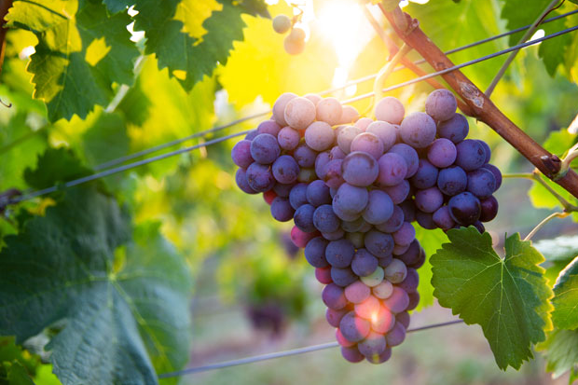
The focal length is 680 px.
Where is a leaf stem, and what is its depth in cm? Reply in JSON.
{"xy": [521, 41], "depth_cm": 46.7}
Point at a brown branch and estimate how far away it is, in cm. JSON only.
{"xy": [511, 130], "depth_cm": 42.5}
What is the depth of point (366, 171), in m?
0.381
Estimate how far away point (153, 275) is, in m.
0.677
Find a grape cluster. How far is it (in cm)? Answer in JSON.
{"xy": [367, 201], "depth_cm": 39.1}
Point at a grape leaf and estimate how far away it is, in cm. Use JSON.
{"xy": [495, 292], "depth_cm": 42.4}
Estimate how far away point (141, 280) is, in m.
0.663
